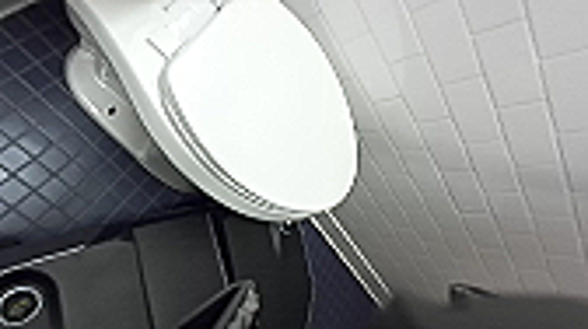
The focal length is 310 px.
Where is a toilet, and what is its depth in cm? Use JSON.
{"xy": [204, 82], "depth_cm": 50.2}
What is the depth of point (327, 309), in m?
1.326
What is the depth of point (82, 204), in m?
0.772
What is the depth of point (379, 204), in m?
1.010
